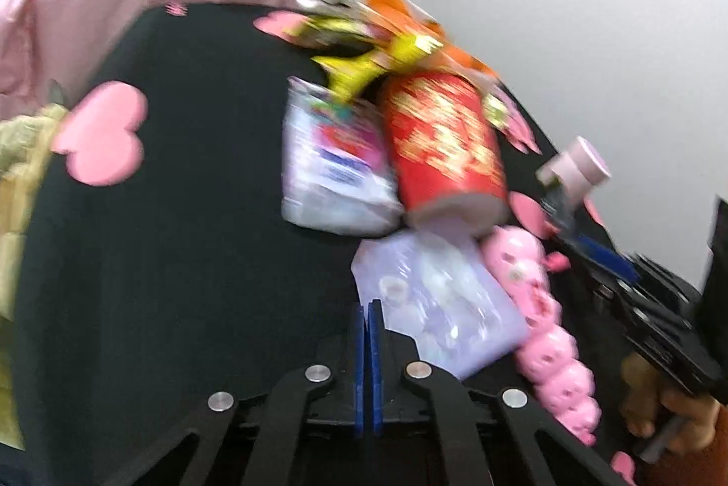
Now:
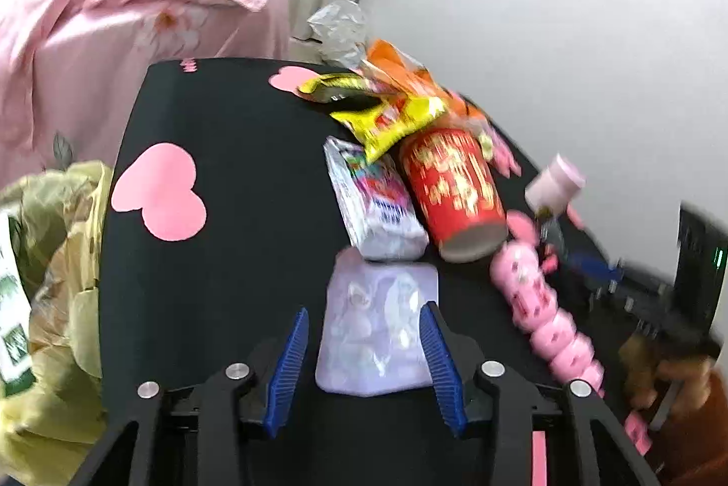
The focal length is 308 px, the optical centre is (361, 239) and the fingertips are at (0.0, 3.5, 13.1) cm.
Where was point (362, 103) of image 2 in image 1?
[354, 50]
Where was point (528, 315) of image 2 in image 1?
[519, 321]
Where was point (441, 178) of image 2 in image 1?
[419, 129]
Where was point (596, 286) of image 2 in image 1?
[605, 279]
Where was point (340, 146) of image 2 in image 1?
[309, 89]
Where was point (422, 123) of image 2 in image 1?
[404, 61]
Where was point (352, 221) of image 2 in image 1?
[290, 177]
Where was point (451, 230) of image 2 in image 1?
[426, 197]
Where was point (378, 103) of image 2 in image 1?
[370, 49]
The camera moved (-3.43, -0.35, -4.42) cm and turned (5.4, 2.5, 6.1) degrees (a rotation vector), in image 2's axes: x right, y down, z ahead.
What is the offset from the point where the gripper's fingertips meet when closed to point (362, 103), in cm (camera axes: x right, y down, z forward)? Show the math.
In image 1: (354, 50)
Lens distortion: too large to triangulate
Depth by eye: about 30.3 cm
Right of the camera: about 0.1 cm
Down from the camera: about -14.3 cm
Offset = (right, down, depth) - fingertips = (0.1, -14.3, 30.3) - (0.0, 3.5, 13.1) = (0.1, -17.8, 17.2) cm
Between the fingers? no
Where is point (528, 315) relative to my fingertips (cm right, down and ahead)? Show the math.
In image 1: (519, 321)
Lens distortion: too large to triangulate
Depth by eye: about 18.4 cm
Right of the camera: about 11.5 cm
Down from the camera: about 5.2 cm
Offset = (right, down, depth) - fingertips = (11.5, 5.2, 18.4) - (0.0, 3.5, 13.1) = (11.5, 1.7, 5.3) cm
Between the fingers? no
